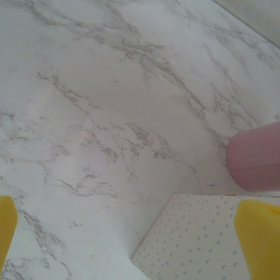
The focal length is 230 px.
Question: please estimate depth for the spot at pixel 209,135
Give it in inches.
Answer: 15.3 in

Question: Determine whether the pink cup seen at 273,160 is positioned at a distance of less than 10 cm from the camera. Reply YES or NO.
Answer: NO

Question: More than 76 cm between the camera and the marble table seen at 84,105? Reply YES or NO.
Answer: NO

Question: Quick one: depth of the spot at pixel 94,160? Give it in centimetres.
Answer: 30.3 cm

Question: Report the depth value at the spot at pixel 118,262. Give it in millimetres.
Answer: 286 mm

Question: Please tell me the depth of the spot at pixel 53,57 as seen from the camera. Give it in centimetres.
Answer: 31.2 cm

